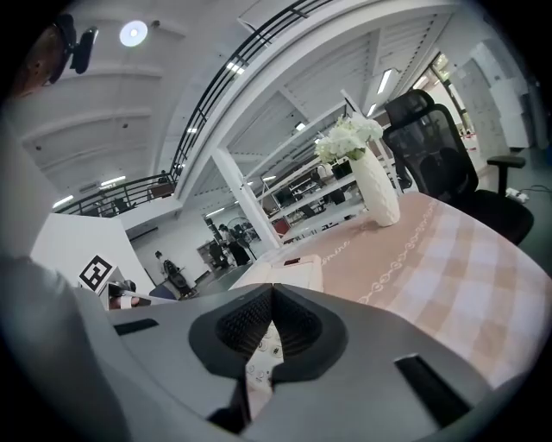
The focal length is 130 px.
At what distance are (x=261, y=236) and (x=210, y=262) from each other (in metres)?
3.37

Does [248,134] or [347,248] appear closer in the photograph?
[347,248]

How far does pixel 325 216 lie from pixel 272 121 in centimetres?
238.9

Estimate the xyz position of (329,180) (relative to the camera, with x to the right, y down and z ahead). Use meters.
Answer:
(0.999, -0.708, 2.219)

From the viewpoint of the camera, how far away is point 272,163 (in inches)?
84.41

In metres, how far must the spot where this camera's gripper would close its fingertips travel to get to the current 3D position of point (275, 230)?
2.30

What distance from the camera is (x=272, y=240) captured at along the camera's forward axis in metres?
2.26

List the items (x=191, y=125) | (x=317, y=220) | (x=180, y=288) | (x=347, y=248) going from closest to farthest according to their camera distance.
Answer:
(x=347, y=248) → (x=317, y=220) → (x=191, y=125) → (x=180, y=288)

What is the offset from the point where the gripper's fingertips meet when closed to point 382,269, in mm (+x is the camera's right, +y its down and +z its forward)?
(184, 30, 64)

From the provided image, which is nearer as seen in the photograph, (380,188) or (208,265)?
(380,188)

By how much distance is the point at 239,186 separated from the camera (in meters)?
2.13

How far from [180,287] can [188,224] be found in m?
2.31

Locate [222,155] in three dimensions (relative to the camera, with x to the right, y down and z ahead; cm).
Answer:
(-92.9, -113.9, 209.6)

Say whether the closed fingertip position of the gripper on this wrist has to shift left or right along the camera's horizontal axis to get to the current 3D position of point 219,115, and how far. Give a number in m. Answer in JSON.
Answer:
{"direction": "left", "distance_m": 0.879}

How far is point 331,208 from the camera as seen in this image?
2.20 meters

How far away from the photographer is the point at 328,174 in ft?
7.39

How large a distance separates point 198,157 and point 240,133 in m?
1.00

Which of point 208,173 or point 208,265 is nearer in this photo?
point 208,173

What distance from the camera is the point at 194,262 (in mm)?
4114

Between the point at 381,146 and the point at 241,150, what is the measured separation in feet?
10.04

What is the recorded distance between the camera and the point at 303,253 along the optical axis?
40.9 centimetres

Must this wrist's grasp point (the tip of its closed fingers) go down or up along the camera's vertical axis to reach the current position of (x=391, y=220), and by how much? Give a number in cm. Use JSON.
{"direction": "up", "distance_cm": 5.1}

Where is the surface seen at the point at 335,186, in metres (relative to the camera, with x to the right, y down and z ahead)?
(0.778, -0.437, 1.575)

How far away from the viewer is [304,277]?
19.3 cm

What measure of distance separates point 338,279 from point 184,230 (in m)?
5.32

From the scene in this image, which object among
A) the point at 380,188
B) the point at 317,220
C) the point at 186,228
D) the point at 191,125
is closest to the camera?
the point at 380,188

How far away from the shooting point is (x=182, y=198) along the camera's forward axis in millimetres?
3321
